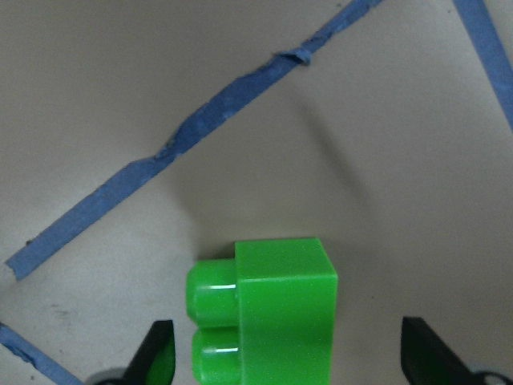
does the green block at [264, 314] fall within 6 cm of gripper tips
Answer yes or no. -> Yes.
